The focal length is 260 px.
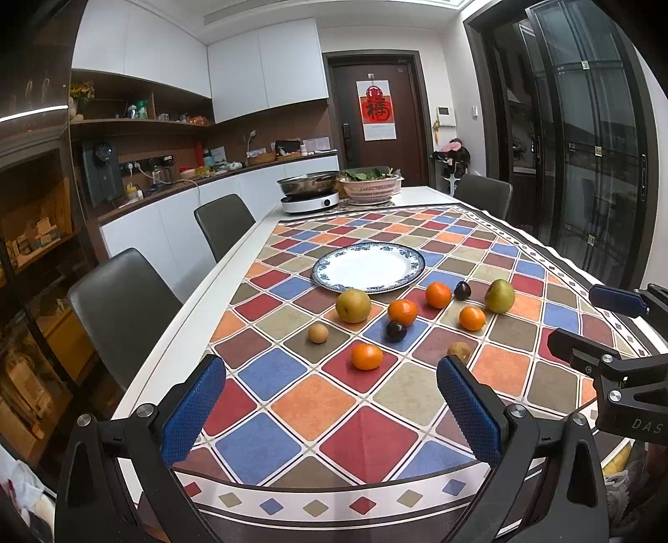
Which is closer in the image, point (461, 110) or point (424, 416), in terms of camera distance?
point (424, 416)

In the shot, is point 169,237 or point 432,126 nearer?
point 169,237

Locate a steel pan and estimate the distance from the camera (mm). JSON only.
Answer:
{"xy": [309, 192], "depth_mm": 984}

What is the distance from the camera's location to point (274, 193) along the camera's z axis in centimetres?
211.1

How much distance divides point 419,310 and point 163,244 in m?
1.17

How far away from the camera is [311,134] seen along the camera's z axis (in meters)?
2.10

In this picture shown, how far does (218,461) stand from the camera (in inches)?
7.47

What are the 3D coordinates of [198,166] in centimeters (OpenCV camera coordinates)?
(-126.9, -112.3, 204.1)

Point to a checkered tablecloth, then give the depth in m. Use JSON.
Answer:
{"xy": [346, 413], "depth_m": 0.235}

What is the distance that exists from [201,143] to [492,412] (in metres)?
2.81

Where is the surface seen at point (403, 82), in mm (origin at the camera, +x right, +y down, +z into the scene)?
(750, -2079, 1974)

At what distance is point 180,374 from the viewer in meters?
0.30

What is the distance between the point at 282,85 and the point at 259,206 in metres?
1.11

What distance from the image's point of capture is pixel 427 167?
7.552ft

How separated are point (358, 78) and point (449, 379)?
284.4 centimetres

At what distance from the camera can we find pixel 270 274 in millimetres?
547

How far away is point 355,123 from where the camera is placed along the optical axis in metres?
2.21

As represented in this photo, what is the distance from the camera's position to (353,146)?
7.642 feet

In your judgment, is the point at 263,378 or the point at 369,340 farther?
the point at 369,340
